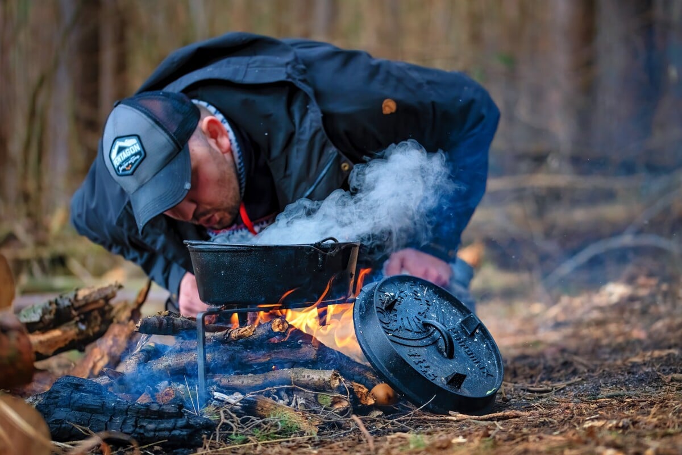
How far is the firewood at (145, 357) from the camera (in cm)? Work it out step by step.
Endpoints: (123, 372), (168, 345)
Real span: about 25.2 cm
Span in pixels = sqrt((168 - 123)^2 + (372 - 345)^2) = 52 px
Focal length: about 640 px
Depth = focal length * real span / span in pixels = 640 * 25.2 / 52 = 310.2 cm
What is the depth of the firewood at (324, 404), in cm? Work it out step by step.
Endpoints: (292, 398), (351, 407)
Real span: about 27.0 cm
Span in pixels = sqrt((351 - 292)^2 + (407 - 398)^2) = 60 px
Depth = focal length * real span / span in pixels = 640 * 27.0 / 60 = 288.0 cm
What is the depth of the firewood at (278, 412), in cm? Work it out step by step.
Endpoints: (238, 402), (317, 428)
Real span: about 35.6 cm
Span in pixels = sqrt((317 - 238)^2 + (428 - 402)^2) = 83 px
Depth = focal length * real span / span in pixels = 640 * 35.6 / 83 = 274.5 cm
